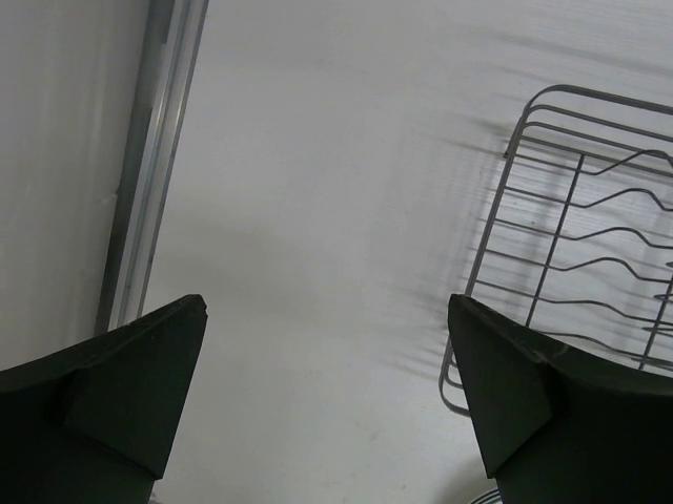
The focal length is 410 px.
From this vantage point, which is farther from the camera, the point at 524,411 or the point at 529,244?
the point at 529,244

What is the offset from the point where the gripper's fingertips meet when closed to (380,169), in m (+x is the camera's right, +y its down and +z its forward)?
(0.046, -0.103, 0.256)

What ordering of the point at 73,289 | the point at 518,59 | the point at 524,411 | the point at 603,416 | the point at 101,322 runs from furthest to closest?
the point at 101,322, the point at 73,289, the point at 518,59, the point at 524,411, the point at 603,416

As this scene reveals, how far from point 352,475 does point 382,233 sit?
264 mm

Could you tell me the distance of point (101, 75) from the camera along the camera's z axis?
42.9cm

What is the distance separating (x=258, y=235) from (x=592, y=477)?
0.384 metres

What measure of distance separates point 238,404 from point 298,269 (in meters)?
0.166

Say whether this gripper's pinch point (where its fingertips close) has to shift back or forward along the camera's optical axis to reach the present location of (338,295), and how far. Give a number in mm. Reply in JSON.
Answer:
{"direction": "forward", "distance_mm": 275}

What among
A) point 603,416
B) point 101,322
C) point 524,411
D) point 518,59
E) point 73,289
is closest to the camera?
point 603,416

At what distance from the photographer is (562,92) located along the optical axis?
0.379 metres

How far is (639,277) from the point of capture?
1.266 ft

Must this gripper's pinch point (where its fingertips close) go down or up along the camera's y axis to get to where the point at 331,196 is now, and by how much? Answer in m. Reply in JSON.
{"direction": "up", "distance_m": 0.078}

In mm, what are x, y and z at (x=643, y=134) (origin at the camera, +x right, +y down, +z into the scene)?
(281, -114, 376)

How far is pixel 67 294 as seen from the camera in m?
0.467

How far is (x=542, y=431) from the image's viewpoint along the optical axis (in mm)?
81

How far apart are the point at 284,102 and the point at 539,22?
0.250m

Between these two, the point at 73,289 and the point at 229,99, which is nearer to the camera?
the point at 229,99

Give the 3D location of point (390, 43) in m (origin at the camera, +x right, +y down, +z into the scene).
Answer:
(0.049, -0.206, 0.391)

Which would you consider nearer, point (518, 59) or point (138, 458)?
point (138, 458)

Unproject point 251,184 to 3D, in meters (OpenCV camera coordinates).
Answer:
(-0.090, -0.075, 0.421)

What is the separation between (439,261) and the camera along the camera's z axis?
1.343 feet

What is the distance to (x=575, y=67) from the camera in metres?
0.376

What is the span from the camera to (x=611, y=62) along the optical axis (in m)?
0.372

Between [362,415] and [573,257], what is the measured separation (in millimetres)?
265

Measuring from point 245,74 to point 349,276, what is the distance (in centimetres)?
22.9

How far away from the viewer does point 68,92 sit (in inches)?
15.51

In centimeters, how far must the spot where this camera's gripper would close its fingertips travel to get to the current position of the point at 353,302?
27.6
